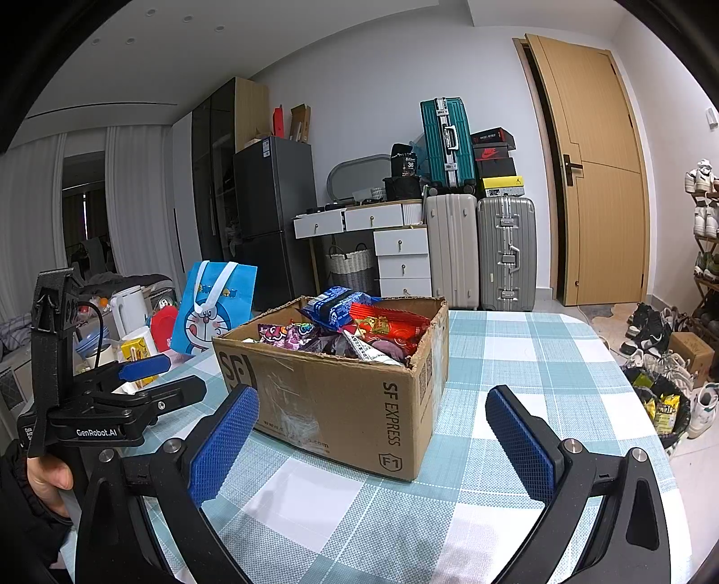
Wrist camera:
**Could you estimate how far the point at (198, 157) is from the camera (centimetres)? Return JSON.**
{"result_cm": 232.6}

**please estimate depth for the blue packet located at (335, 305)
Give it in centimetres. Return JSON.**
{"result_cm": 29.7}

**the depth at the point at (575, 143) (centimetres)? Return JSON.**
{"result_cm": 134.9}

